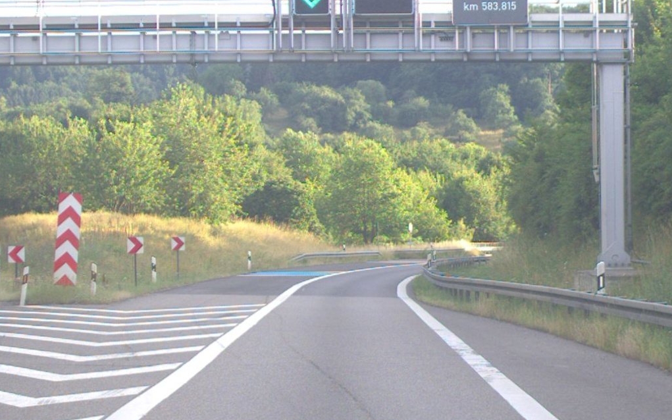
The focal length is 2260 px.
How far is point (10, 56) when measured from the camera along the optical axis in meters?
52.6

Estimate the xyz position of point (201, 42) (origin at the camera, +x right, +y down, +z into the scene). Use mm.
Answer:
(-3135, -3867, 52564)

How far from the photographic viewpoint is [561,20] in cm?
5236

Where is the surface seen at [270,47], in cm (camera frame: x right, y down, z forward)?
(-152, -375, 5254)

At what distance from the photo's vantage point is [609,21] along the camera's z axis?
5231cm

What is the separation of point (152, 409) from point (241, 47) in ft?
104

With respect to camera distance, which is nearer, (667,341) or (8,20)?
(667,341)

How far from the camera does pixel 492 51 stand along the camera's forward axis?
52244 mm

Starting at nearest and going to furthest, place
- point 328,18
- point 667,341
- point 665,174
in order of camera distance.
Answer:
point 667,341
point 328,18
point 665,174

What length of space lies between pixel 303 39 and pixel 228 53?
5.80 feet

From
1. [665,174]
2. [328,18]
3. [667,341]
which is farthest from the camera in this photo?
[665,174]

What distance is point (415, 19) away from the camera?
52.0 m

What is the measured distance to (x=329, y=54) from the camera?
52495 mm

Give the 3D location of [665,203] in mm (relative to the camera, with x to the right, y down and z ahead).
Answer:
(9027, -174, 61789)

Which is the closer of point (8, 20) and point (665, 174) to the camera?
point (8, 20)

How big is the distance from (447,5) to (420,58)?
161cm

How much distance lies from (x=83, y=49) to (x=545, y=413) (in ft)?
108

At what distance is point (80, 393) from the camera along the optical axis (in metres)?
23.6

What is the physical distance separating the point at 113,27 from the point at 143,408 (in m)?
32.0

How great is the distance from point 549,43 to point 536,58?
475 millimetres

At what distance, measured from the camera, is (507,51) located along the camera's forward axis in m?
52.3

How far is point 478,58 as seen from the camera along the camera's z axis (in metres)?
52.5

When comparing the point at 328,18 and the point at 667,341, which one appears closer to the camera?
the point at 667,341
